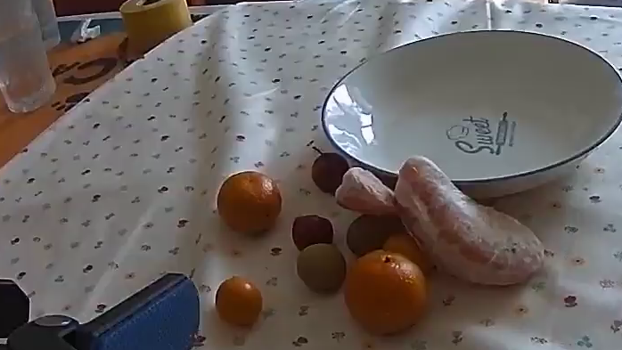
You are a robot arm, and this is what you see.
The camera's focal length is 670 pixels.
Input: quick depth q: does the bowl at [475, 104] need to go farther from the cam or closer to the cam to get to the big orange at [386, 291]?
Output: closer
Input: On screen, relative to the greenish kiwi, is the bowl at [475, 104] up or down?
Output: up
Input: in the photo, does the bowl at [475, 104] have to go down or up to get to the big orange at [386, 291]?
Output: down
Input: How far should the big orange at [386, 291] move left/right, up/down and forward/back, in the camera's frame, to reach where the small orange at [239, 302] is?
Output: left by 7.9 centimetres, down by 1.4 centimetres, forward by 2.1 centimetres
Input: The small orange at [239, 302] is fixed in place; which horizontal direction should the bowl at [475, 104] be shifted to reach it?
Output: left
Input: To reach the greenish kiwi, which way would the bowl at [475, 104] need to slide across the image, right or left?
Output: left
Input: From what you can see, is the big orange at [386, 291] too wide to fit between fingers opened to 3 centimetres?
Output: yes
